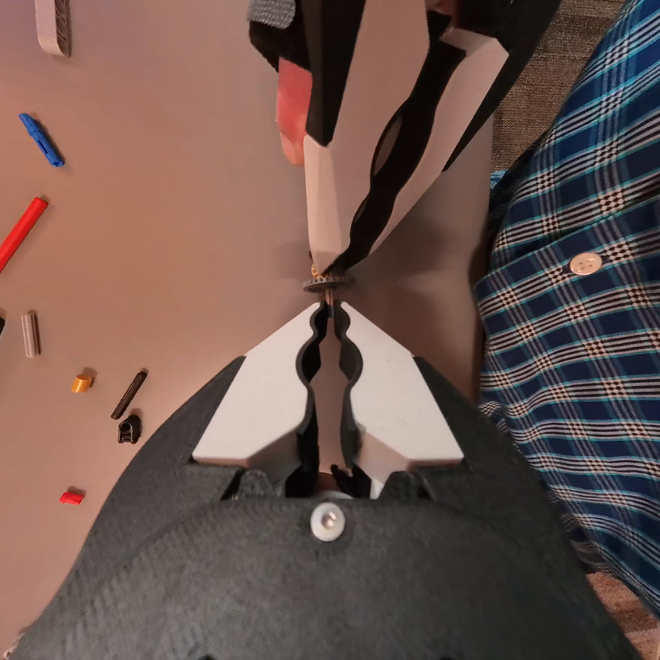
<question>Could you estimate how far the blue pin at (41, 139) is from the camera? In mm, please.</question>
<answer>133 millimeters</answer>
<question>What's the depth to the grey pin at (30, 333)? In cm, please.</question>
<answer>14.7 centimeters</answer>
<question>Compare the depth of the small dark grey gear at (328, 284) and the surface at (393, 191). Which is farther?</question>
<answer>the small dark grey gear at (328, 284)</answer>
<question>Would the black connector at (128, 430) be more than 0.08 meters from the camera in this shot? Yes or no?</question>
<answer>yes</answer>
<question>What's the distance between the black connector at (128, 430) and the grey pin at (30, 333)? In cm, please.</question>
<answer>7.1 centimeters</answer>
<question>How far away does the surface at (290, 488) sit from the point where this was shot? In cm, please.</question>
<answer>17.3 centimeters</answer>
